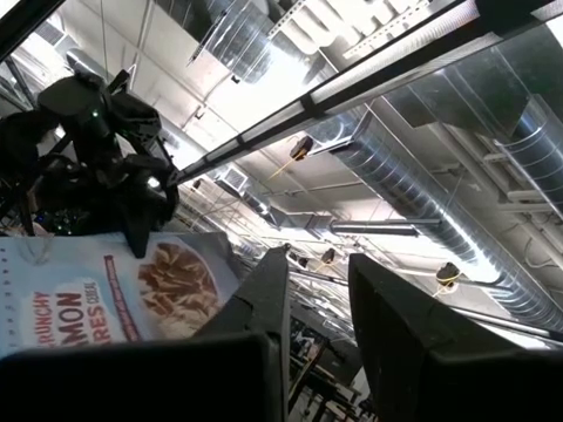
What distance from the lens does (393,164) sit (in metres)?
3.243

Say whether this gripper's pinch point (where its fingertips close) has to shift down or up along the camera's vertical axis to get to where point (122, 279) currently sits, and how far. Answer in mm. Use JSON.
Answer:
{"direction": "down", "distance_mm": 55}

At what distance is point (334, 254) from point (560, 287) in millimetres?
2738

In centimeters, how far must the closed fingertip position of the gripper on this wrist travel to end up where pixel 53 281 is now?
34.8

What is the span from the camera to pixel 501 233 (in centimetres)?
360.3

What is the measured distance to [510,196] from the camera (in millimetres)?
3266

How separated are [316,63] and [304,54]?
0.378ft

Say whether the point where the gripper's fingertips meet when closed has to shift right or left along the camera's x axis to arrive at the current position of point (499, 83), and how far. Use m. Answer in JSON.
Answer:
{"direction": "right", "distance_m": 1.105}

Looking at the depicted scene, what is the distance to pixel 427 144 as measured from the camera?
325.9cm

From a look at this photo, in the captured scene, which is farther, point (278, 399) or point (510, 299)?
point (510, 299)

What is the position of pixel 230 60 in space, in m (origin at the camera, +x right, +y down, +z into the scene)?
(-0.455, -1.348, 3.414)

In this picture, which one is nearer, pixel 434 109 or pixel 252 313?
pixel 252 313

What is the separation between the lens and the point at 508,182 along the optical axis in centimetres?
320.0

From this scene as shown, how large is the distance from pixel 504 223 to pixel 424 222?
749 millimetres

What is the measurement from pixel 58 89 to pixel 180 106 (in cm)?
487.9

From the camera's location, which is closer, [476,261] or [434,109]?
[434,109]

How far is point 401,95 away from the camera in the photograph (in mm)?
2476

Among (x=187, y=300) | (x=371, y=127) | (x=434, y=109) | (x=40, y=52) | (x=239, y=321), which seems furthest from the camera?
(x=40, y=52)

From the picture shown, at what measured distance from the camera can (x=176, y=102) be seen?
16.449 feet

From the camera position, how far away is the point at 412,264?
16.439 ft

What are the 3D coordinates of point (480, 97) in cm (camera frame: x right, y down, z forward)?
(108.4, -61.6, 205.0)

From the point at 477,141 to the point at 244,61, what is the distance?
6.676 feet

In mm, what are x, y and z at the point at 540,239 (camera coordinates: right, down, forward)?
(2308, 257, 3341)

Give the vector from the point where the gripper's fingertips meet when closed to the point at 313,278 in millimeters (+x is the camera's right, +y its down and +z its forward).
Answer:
(457, 958, 5409)

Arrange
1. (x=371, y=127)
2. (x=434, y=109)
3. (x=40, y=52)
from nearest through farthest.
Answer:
(x=434, y=109) < (x=371, y=127) < (x=40, y=52)

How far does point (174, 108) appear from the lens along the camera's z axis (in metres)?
5.132

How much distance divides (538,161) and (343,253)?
3540 millimetres
